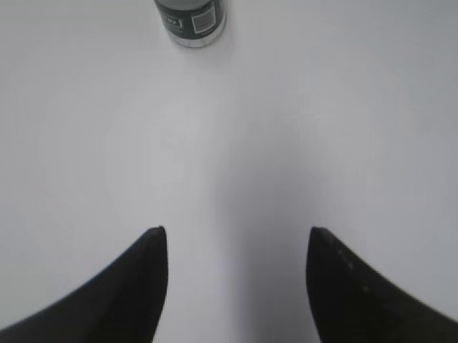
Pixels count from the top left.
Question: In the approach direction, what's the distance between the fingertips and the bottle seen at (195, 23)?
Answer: Around 218 millimeters forward.

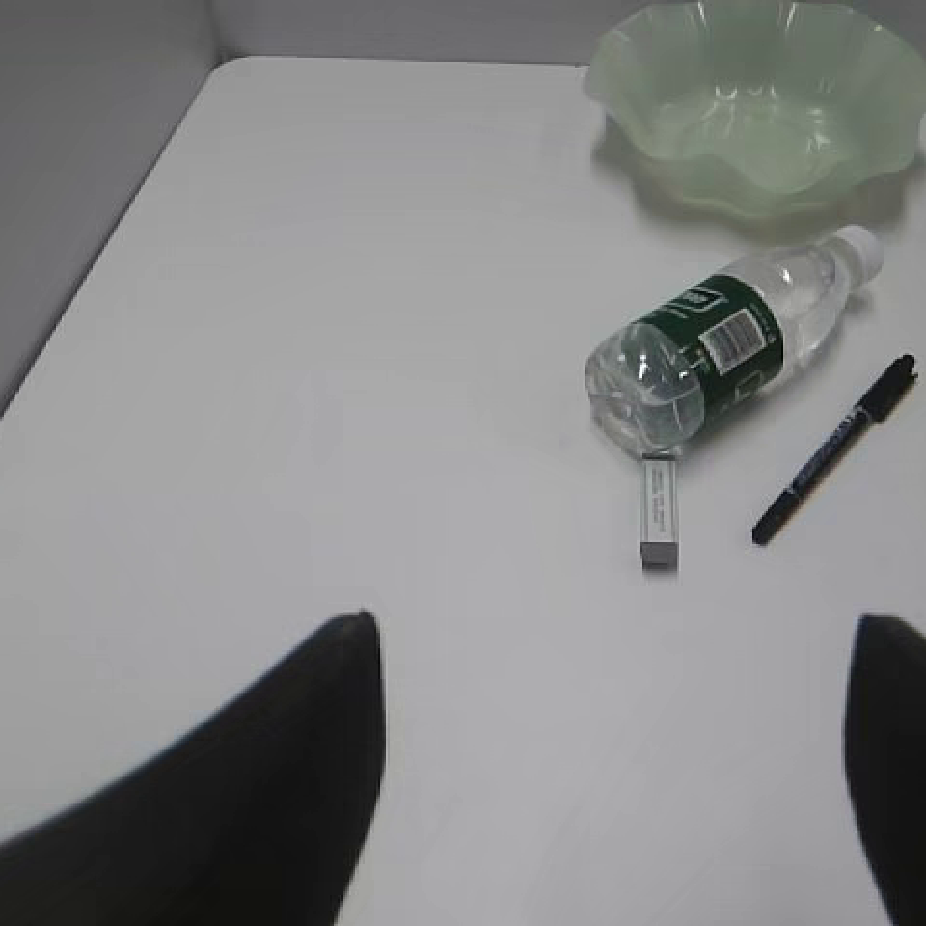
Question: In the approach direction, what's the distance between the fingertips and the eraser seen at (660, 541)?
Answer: Around 253 millimeters forward.

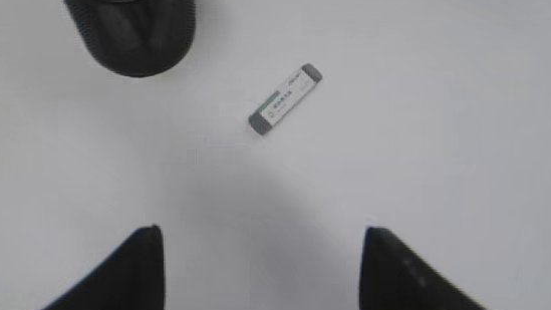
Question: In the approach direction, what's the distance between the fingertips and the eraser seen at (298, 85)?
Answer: Around 208 millimeters forward.

